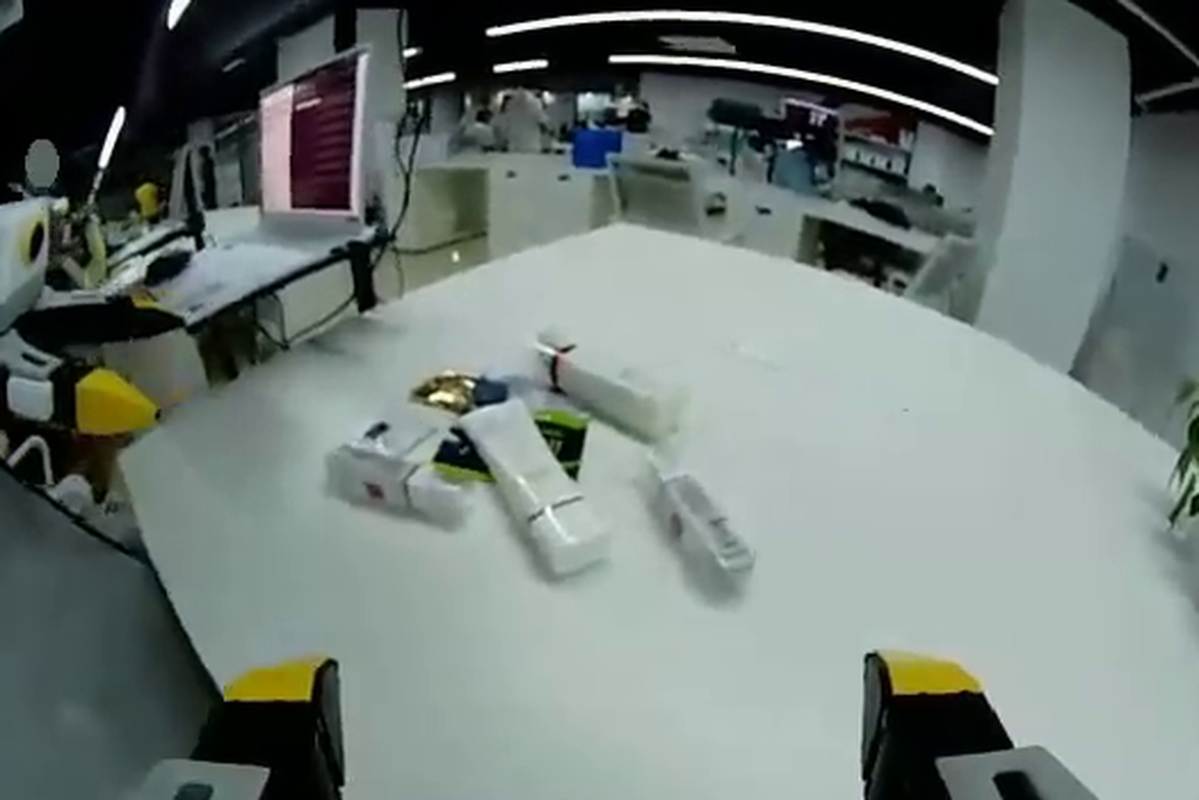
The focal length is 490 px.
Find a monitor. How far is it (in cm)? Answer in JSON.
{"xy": [311, 117], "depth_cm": 45.0}
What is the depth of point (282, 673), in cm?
8.7
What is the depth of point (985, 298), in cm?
192.0
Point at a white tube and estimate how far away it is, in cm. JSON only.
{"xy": [544, 499], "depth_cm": 30.9}
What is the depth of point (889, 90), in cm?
368.7
